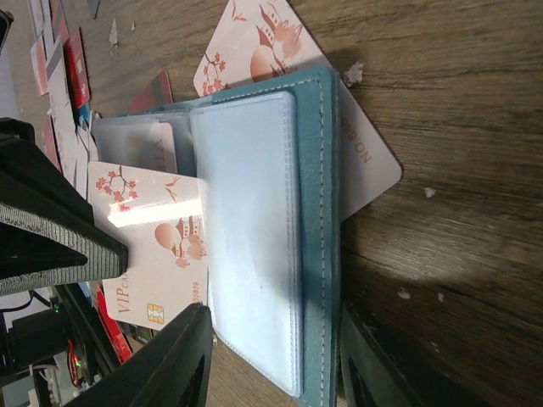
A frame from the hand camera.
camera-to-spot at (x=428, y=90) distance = 7 cm
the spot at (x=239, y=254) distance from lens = 12 cm
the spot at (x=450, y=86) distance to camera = 7 cm
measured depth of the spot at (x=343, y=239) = 10 cm
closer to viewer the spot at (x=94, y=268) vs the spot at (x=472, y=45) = The spot at (x=472, y=45)
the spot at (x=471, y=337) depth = 7 cm
